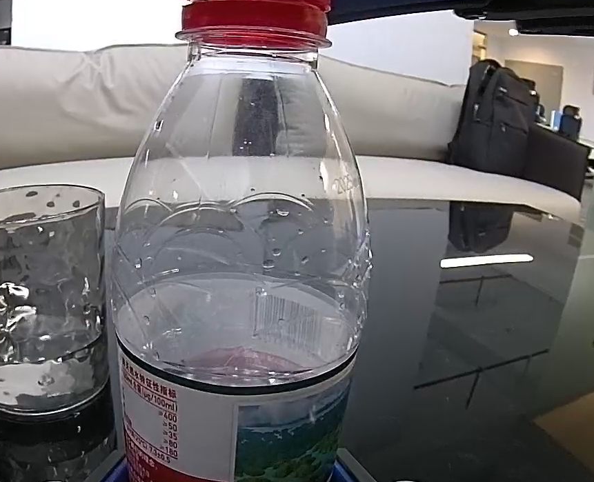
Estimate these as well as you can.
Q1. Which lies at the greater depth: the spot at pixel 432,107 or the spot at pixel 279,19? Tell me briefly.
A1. The spot at pixel 432,107 lies farther out.

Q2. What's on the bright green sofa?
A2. The sofa is off-white; a black backpack.

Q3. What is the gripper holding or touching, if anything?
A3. It seems to be holding or touching the clear plastic bottle with a red cap.

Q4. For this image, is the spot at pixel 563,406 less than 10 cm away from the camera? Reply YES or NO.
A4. NO

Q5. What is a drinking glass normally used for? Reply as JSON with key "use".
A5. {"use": "holding drinks"}

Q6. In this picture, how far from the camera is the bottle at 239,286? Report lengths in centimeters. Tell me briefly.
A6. About 9.2 cm from the camera.

